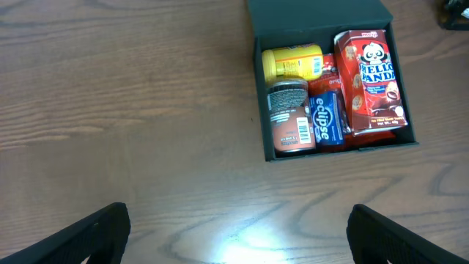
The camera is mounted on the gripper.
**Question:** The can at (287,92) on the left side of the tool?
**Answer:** no

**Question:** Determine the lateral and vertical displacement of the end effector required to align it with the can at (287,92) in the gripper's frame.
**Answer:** The gripper should go 74 mm right and 27 mm down.

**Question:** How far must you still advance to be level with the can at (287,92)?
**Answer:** 259 mm or so.

